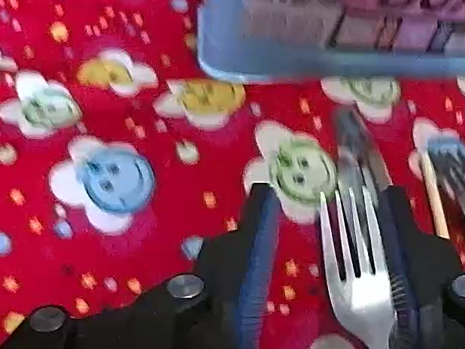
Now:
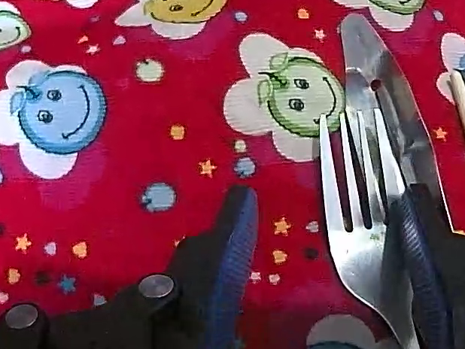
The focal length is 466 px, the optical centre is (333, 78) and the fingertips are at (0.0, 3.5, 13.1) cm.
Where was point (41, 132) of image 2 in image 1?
[104, 197]
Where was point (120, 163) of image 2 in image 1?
[166, 222]
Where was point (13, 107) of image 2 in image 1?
[79, 176]
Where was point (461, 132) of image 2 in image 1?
[426, 201]
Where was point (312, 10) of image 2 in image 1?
[312, 105]
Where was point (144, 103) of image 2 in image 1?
[183, 177]
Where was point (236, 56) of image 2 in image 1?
[253, 142]
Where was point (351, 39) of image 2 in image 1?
[342, 128]
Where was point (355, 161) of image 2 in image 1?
[346, 223]
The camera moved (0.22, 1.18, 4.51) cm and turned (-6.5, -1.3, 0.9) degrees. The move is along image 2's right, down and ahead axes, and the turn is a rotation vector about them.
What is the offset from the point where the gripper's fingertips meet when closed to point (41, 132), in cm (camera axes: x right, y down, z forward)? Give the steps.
In image 1: (104, 197)
Lens distortion: too large to triangulate
Depth ≈ 11.1 cm
Right of the camera ≈ -8.1 cm
Down from the camera ≈ 1.5 cm
From the fingertips = (right, down, depth) - fingertips = (-8.1, 1.5, 11.1) - (0.0, 3.5, 13.1) = (-8.1, -2.0, -2.0) cm
Between the fingers? no
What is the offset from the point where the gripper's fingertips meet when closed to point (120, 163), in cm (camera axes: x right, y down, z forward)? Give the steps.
In image 1: (166, 222)
Lens distortion: significant, but it mostly cancels in the depth
Without the rotation = (166, 222) rotated by (6.5, 1.3, -0.9) degrees = (184, 167)
Disparity in x = 184 - 120 = 64 px
Pixels from centre = 184 - 333 = -149 px
Depth = (focal length * move right - pixels from centre * move ahead) / disparity = (466 * 0.22 - (-149) * 4.51) / 64 = (102.52 - (-671.99)) / 64 = 774.51 / 64 = 12.1 cm
Right of the camera ≈ -6.0 cm
Down from the camera ≈ 2.4 cm
From the fingertips = (right, down, depth) - fingertips = (-6.0, 2.4, 12.1) - (0.0, 3.5, 13.1) = (-6.0, -1.1, -1.0) cm
Between the fingers? no
